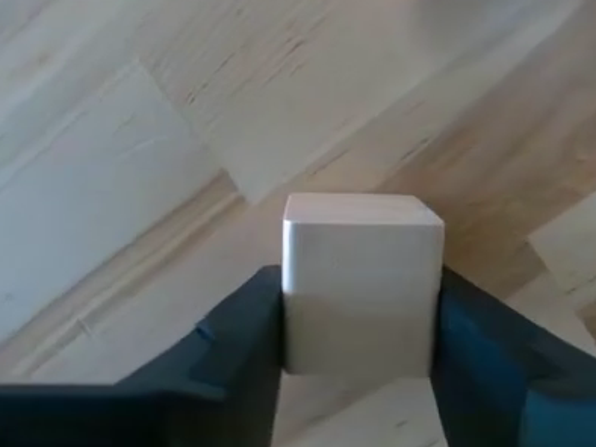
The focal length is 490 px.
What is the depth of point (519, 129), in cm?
11.1
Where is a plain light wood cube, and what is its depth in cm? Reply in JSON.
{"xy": [362, 285], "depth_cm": 8.8}
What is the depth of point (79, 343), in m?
0.124
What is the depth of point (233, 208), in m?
0.117
